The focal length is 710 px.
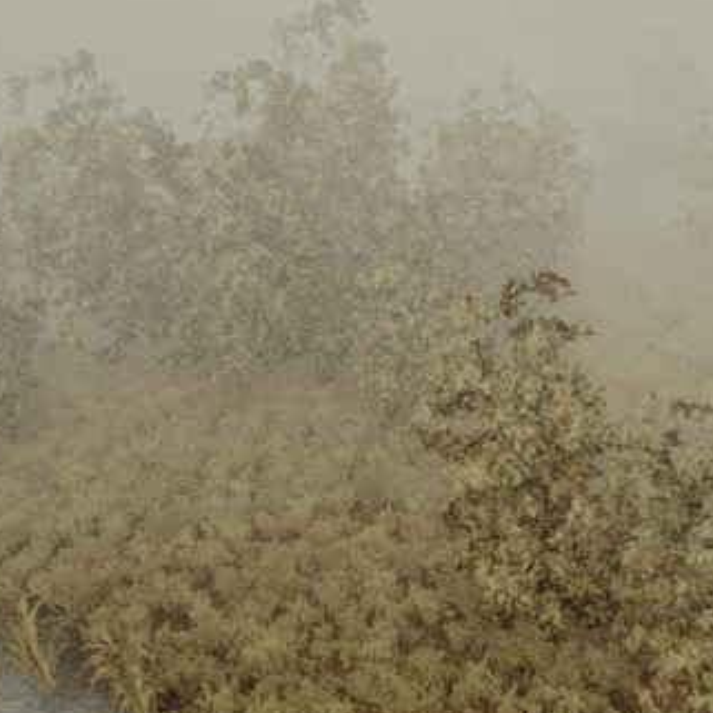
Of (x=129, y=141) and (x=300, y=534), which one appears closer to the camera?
(x=300, y=534)

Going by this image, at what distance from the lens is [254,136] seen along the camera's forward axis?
1415 cm

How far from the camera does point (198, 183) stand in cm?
1518

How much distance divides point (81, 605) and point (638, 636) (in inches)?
290

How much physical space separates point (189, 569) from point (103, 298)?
7924 millimetres

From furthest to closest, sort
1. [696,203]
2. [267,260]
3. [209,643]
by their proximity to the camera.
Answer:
[696,203], [267,260], [209,643]

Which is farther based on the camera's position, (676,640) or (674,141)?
(674,141)

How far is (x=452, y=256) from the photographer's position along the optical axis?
15.2 meters

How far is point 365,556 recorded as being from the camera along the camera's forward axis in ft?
33.9

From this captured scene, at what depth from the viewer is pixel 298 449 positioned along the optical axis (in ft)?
44.3

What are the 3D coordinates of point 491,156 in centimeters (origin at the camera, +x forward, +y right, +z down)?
(1775, 338, -500)

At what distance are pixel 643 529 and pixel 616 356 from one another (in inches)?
348

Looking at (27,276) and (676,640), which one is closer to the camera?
(676,640)

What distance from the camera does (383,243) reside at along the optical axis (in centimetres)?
1545

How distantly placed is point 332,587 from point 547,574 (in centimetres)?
312

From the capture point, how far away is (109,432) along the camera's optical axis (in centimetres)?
1458

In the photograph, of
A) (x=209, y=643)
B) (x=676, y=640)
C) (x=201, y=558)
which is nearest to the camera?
(x=676, y=640)

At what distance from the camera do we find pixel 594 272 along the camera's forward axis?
67.7 feet

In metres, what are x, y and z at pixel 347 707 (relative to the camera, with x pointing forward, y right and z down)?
(7.82, -0.10, 3.85)

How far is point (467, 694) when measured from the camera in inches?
320

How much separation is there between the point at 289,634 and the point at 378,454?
14.3 feet

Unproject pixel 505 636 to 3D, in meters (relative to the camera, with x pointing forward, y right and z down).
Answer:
(8.28, 1.73, 3.25)

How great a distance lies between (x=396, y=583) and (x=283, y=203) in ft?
24.5
